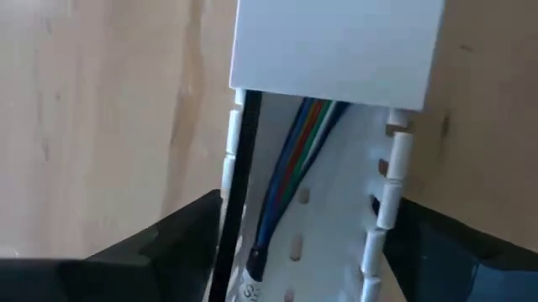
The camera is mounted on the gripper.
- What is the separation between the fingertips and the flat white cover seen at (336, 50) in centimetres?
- 6.0 cm.
